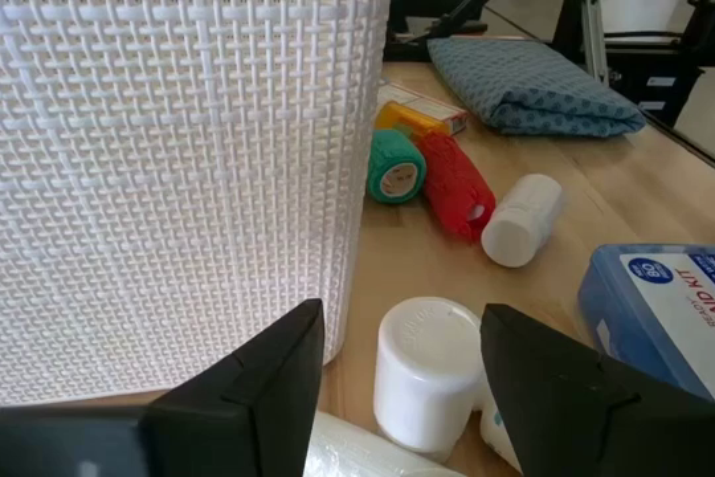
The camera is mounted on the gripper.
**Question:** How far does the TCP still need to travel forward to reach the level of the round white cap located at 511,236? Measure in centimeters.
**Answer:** 17.3 cm.

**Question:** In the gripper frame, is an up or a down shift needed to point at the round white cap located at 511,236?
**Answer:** You'd move down.

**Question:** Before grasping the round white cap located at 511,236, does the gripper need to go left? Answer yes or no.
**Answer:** No

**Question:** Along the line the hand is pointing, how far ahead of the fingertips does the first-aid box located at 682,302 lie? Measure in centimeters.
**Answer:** 9.1 cm along the approach axis.

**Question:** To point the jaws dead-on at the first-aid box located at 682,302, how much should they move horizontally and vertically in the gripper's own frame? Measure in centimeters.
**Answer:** Move the gripper 14.7 cm to the right and 4.4 cm down.

